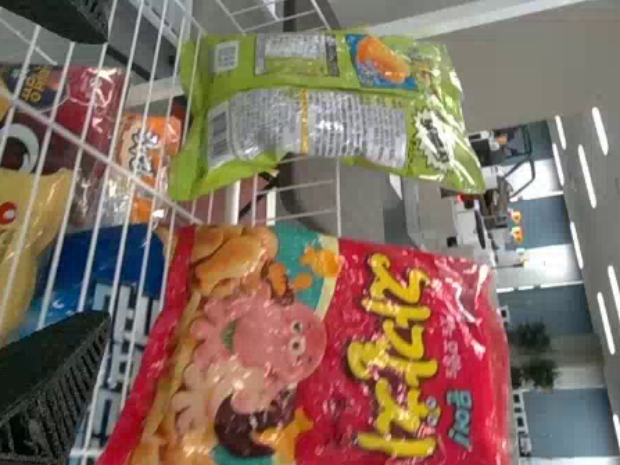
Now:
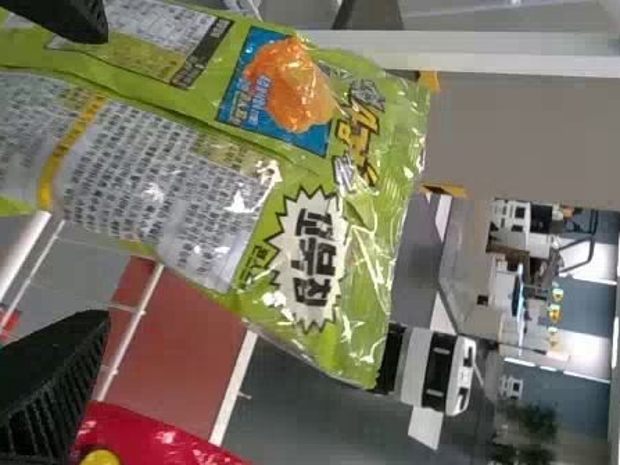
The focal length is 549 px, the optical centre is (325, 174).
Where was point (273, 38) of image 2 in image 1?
[359, 37]
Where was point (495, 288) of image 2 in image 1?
[460, 227]
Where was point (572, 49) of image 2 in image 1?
[522, 1]
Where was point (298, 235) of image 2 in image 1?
[425, 131]
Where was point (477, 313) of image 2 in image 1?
[451, 255]
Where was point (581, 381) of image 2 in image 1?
[558, 289]
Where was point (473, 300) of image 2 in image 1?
[444, 244]
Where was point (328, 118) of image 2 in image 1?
[409, 72]
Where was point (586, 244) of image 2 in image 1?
[526, 165]
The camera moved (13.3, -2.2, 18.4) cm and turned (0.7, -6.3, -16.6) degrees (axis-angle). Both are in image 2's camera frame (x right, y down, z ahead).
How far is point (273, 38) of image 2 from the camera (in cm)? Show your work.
In image 1: (359, 37)
Lens distortion: small
Without the rotation = (359, 37) rotated by (-0.7, 6.3, 16.6) degrees = (457, 66)
Disparity in x = 457 - 273 = 184 px
Pixels from centre = 457 - 325 = 132 px
Depth = (focal length * move right - pixels from centre * move ahead) / disparity = (549 * 13.3 - 132 * 18.4) / 184 = (7301.7 - 2428.8) / 184 = 4872.9 / 184 = 26.5 cm
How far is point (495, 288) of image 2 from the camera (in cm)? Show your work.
In image 1: (460, 227)
Lens distortion: small
Without the rotation = (460, 227) rotated by (-0.7, 6.3, 16.6) degrees = (503, 282)
Disparity in x = 503 - 495 = 8 px, too small to triangulate
Depth by eye ~ 659.2 cm
